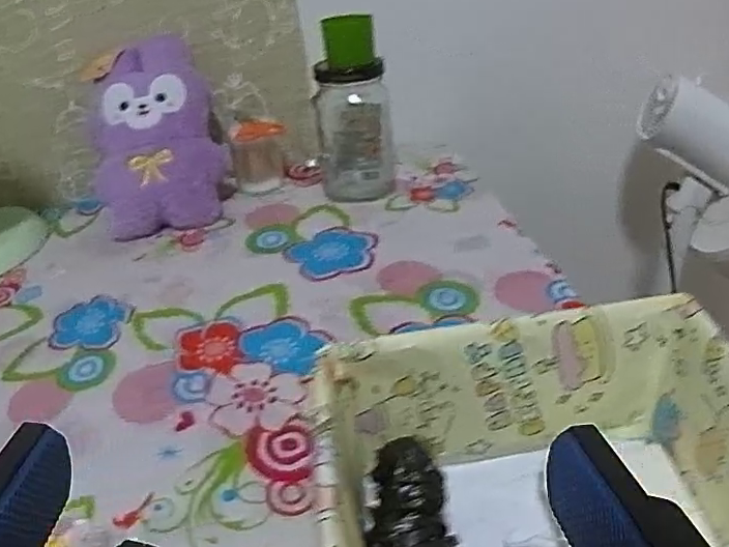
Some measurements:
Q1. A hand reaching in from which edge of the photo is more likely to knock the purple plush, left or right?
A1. Left

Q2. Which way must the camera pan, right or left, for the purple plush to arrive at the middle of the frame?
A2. Left

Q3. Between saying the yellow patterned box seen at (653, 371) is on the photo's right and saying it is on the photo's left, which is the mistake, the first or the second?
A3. The second

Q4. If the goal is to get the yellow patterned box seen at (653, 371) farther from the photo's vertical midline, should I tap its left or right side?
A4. Left

